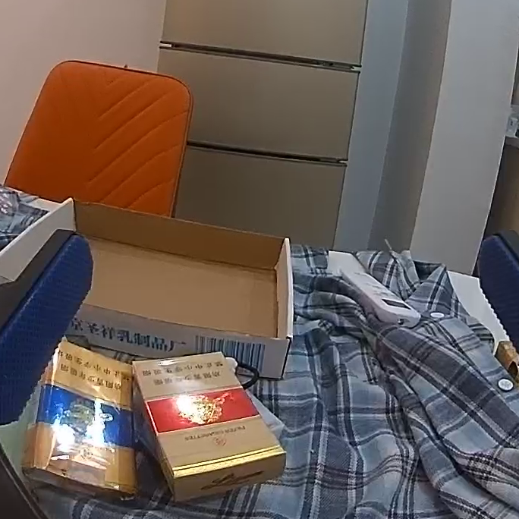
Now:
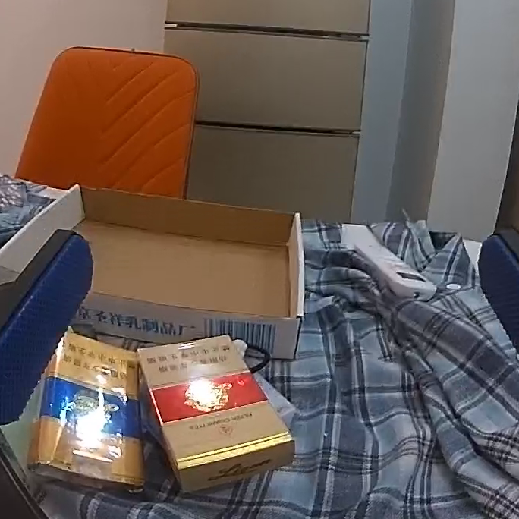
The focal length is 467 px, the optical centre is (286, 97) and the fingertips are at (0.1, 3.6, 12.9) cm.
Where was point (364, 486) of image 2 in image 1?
[349, 501]
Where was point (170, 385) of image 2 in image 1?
[165, 397]
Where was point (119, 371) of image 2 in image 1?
[114, 382]
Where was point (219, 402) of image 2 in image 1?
[212, 415]
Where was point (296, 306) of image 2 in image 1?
[285, 327]
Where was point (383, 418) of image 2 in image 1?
[367, 437]
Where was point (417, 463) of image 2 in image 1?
[401, 481]
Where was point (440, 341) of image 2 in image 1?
[424, 366]
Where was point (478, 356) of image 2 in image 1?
[460, 381]
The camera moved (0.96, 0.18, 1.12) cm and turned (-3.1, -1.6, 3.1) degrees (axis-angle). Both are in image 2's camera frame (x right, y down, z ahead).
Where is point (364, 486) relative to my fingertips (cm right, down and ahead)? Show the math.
Same point in image 1: (349, 501)
Lens distortion: too large to triangulate
Depth ≈ 17.6 cm
Right of the camera ≈ 4.0 cm
Down from the camera ≈ 20.1 cm
From the fingertips = (right, down, depth) - fingertips = (4.0, 20.1, 17.6) - (0.1, 3.6, 12.9) = (3.9, 16.5, 4.7) cm
Would the fingertips close on that exact spot? no
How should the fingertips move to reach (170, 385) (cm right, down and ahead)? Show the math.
Same point in image 1: (165, 397)
Lens distortion: large, but it has little effect on this depth
Without the rotation = (165, 397) rotated by (3.1, 1.6, -3.1) degrees = (198, 366)
Shift in x = 198 - 170 = 28 px
Pixels from centre = 198 - 286 = -88 px
Depth = (focal length * move right - pixels from centre * move ahead) / shift = (467 * 0.96 - (-88) * 1.12) / 28 = (448.32 - (-98.56)) / 28 = 546.88 / 28 = 19.5 cm
Right of the camera ≈ -5.8 cm
Down from the camera ≈ 14.3 cm
From the fingertips = (right, down, depth) - fingertips = (-5.8, 14.3, 19.5) - (0.1, 3.6, 12.9) = (-5.9, 10.7, 6.6) cm
Would the fingertips close on that exact spot? no
